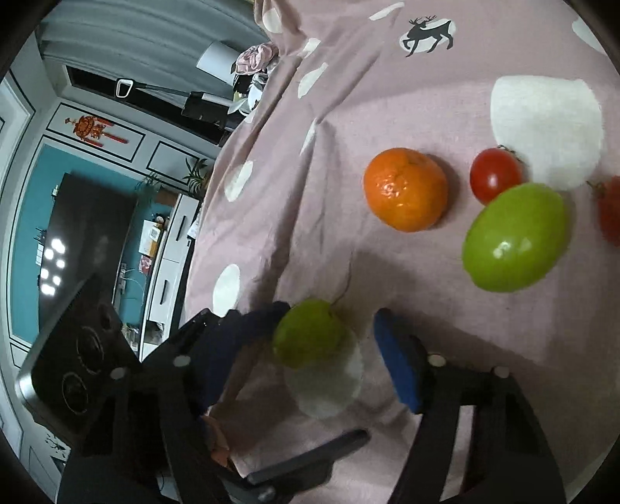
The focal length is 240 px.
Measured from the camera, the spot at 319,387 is 0.13 m away.
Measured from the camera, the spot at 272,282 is 0.17 m away.
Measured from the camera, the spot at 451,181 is 0.11 m away.
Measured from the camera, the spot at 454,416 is 0.05 m away.
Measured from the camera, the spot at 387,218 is 0.11 m away.
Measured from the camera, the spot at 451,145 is 0.10 m away.
